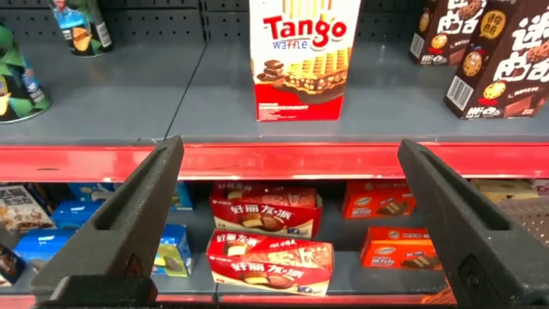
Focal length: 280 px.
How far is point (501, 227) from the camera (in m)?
0.078
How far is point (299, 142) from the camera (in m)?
0.318
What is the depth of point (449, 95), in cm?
35.3
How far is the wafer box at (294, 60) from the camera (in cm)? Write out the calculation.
Actual span ~ 10.2 cm
Endpoints: (250, 60), (350, 60)
Span in the image = 350 - 250 = 100 px
Distance = focal length * actual span / span in the image = 280 * 10.2 / 100 = 28.6 cm
